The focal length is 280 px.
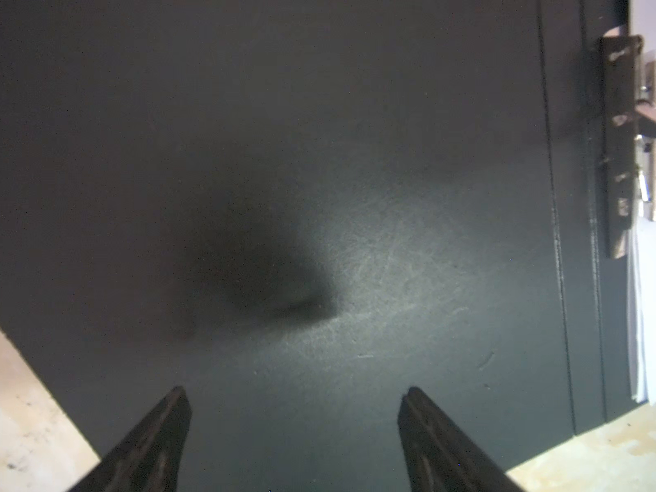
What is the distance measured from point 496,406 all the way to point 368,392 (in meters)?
0.08

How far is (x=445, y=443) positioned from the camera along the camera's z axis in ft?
0.24

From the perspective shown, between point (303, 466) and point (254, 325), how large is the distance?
0.266 ft

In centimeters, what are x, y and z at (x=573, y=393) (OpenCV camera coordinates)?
(14.1, 8.0, 17.9)

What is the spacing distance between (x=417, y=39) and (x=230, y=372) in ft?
0.48

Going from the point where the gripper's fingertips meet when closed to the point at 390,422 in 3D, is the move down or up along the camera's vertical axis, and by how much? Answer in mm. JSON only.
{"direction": "down", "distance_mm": 36}

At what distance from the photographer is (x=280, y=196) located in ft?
0.35

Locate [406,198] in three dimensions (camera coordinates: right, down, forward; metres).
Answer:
(0.032, -0.019, 0.122)

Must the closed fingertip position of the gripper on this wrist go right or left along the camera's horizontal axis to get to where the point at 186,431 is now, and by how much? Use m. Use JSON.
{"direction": "left", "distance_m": 0.035}

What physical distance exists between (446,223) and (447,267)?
0.066 ft

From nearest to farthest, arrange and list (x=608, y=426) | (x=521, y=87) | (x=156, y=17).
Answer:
1. (x=156, y=17)
2. (x=521, y=87)
3. (x=608, y=426)

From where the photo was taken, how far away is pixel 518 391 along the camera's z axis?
16.8 cm

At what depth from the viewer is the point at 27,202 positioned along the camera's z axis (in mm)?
84

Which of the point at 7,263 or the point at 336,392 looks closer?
the point at 7,263

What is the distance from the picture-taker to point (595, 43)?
0.420 ft

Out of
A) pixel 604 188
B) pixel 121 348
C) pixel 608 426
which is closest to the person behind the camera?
pixel 121 348

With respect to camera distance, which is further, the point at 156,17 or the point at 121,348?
the point at 121,348

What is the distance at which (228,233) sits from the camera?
0.345 ft

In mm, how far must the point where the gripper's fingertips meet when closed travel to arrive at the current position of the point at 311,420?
53

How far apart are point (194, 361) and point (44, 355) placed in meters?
0.06

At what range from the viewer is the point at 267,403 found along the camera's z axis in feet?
0.42

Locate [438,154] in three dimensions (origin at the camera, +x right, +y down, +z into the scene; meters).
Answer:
(0.045, -0.036, 0.121)

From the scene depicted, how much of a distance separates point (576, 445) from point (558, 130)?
0.18m

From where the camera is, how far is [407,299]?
0.441ft

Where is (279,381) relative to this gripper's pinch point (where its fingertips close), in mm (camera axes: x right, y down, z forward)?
(-11, 8, 33)

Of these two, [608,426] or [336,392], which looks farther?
[608,426]

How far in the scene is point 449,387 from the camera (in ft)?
0.51
